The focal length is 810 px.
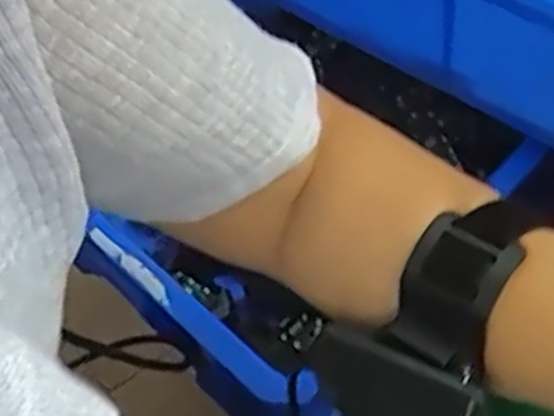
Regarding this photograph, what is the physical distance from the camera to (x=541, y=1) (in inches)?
19.60

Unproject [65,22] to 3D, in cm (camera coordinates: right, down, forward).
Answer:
(-5.8, -5.2, 22.7)

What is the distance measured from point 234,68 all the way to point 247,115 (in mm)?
17

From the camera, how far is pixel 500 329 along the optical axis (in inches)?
10.74

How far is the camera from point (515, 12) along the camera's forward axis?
522mm

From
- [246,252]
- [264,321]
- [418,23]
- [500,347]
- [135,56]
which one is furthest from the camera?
[264,321]

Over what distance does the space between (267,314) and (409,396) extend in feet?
1.308

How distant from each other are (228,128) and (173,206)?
3.9 centimetres

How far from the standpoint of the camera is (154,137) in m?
0.265

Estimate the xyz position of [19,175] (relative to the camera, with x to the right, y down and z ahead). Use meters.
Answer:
(-0.071, -0.010, 0.236)

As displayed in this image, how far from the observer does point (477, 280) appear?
277 mm

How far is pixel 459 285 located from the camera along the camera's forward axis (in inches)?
10.95

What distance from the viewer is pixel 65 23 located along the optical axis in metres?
0.228

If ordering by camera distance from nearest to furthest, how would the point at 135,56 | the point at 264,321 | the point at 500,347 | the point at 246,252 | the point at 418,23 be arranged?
1. the point at 135,56
2. the point at 500,347
3. the point at 246,252
4. the point at 418,23
5. the point at 264,321

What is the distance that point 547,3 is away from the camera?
49.5 centimetres

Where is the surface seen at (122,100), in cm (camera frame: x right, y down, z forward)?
(-4.6, -3.3, 25.1)

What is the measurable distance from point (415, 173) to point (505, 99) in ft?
1.031

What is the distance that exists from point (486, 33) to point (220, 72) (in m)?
0.341

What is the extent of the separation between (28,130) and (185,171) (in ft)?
0.218

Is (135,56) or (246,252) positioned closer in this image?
(135,56)

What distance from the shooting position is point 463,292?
0.277 m
